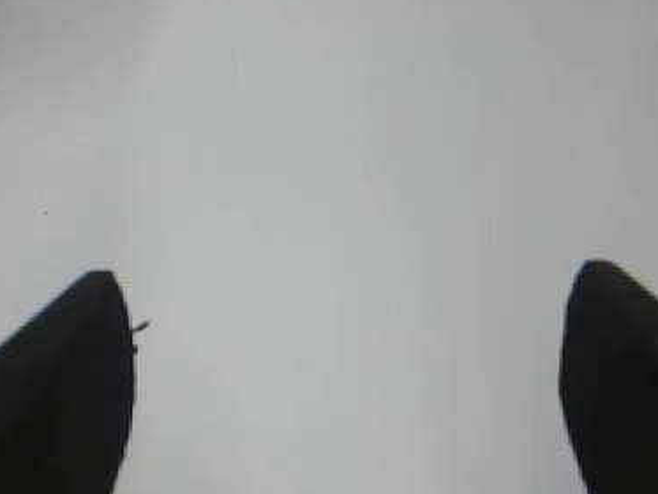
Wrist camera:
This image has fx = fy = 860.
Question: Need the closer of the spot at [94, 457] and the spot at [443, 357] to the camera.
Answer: I'd say the spot at [94, 457].

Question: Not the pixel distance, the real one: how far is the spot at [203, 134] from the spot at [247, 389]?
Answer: roughly 127 mm

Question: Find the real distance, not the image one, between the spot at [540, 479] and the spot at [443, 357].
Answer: They're about 57 mm apart.

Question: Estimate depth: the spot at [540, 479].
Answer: Its depth is about 330 mm.

